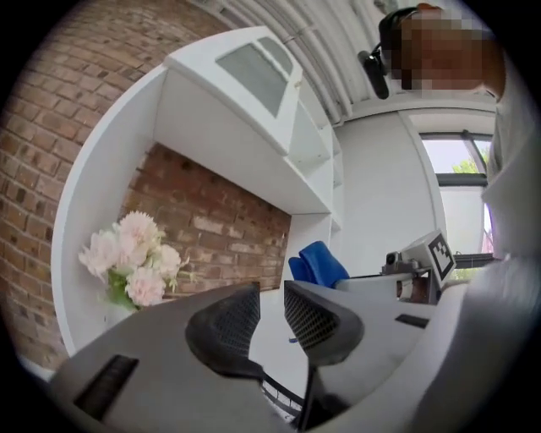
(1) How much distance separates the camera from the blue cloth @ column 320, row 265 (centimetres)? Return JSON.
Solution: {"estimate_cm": 13.9}
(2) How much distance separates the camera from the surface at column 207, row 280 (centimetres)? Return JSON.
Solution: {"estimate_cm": 43.5}
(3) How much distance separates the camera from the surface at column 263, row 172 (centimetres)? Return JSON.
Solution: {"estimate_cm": 36.7}
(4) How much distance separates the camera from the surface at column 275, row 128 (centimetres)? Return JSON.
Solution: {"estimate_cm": 24.5}
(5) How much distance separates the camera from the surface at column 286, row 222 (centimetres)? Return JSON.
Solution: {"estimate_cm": 83.1}
